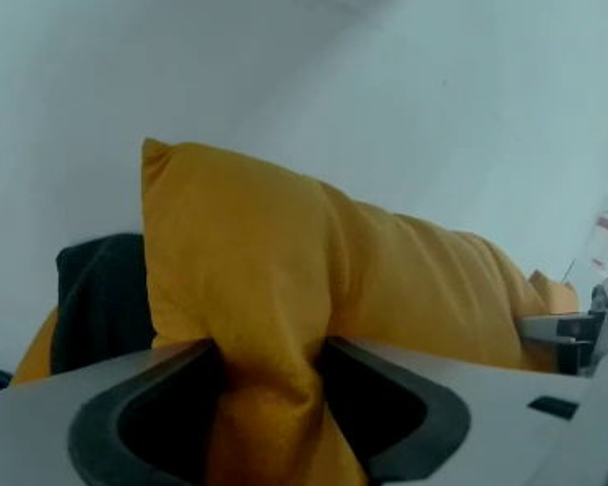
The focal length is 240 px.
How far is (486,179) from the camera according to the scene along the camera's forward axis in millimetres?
367

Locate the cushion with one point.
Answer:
(243,241)

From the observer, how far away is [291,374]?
8.4 centimetres

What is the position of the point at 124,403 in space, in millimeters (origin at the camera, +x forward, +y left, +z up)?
(43, 40, -39)

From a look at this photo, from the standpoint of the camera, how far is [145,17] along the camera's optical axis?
0.403ft

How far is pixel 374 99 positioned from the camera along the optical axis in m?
0.233

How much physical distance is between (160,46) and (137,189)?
0.128m

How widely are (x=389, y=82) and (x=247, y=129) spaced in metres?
0.163

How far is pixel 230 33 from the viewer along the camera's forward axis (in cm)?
15.6

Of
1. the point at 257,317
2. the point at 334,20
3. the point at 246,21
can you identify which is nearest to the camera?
the point at 257,317

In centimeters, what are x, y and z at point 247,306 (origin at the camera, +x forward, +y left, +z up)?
(8.6, 2.0, -2.3)

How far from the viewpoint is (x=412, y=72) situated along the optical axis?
0.232 meters

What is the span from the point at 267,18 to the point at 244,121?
0.095 metres

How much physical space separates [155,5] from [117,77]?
0.068 m

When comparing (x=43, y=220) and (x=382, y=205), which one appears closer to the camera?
(x=43, y=220)

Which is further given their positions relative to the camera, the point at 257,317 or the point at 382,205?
the point at 382,205

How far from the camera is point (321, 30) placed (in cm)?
18.0

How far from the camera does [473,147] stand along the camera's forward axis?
32.1 cm
